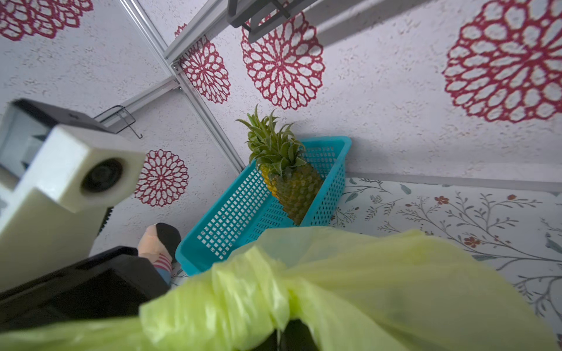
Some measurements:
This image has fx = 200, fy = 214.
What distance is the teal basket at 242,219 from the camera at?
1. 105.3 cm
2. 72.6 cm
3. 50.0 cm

3. 50.0 cm

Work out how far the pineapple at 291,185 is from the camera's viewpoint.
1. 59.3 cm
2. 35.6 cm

2. 35.6 cm

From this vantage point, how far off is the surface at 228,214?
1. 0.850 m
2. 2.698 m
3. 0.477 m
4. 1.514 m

3. 0.477 m

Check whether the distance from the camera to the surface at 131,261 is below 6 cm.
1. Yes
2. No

2. No

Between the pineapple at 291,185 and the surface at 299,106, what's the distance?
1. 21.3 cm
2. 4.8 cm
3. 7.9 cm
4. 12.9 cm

1. 21.3 cm

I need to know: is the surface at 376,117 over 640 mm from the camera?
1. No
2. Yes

1. No

